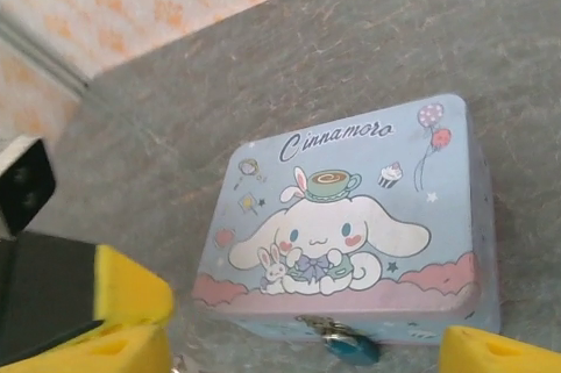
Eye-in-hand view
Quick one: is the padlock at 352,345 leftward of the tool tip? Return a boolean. false
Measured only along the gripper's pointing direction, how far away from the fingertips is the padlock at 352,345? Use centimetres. 12.7
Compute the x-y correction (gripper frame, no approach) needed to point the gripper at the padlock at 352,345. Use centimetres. right 2.8, down 13.3
